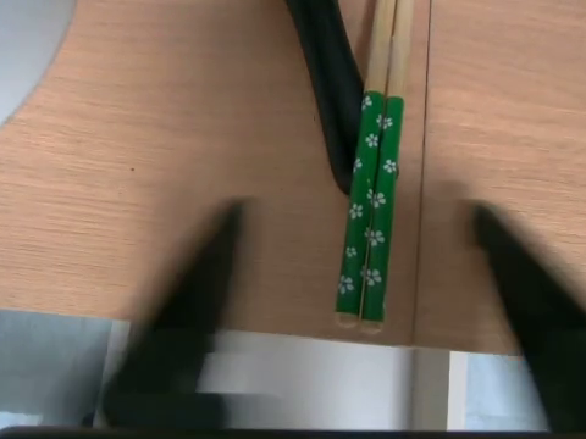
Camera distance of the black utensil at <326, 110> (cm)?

13.3 cm

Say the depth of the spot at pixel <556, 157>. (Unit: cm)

13.4 cm

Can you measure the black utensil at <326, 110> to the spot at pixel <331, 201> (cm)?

3.1 cm

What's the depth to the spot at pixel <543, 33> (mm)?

141 mm

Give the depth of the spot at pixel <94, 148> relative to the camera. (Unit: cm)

14.1 cm

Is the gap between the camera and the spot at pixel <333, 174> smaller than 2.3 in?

No

